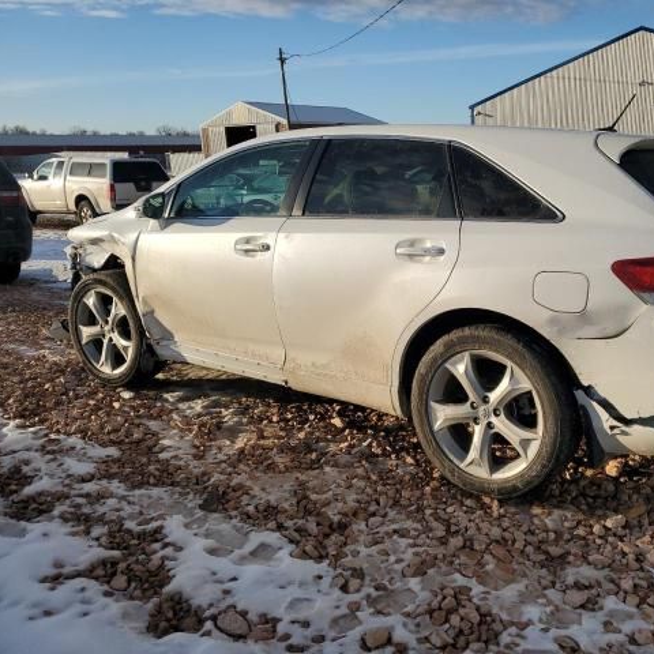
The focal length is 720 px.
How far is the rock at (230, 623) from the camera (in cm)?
242.7
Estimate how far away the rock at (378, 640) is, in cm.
235.9
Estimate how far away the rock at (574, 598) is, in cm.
259.0
